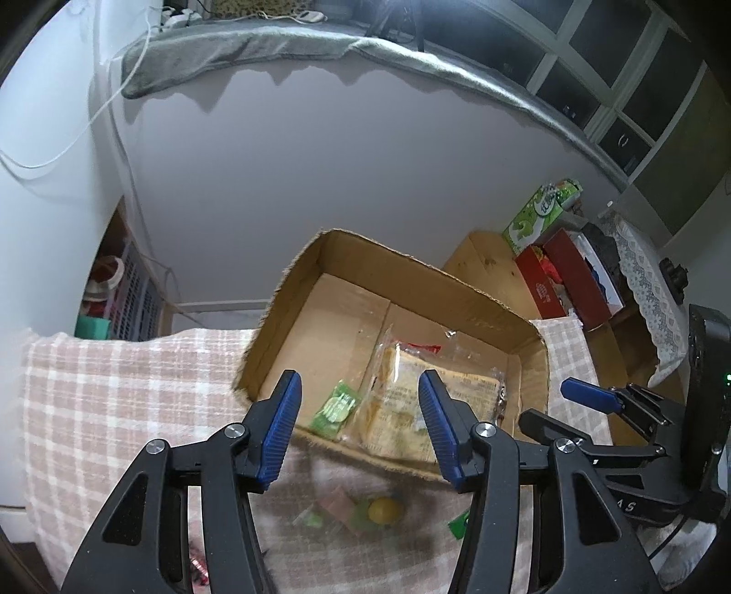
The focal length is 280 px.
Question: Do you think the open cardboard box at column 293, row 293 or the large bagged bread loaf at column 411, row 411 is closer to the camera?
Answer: the large bagged bread loaf

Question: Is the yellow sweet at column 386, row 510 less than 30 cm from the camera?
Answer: yes

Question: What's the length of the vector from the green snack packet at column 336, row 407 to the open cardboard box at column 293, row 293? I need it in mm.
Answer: roughly 103 mm

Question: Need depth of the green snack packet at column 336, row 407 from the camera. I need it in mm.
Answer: roughly 223 mm

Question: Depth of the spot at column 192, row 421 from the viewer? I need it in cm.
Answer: roughly 18.9 cm

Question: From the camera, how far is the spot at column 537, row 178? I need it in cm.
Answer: roughly 64.1 cm

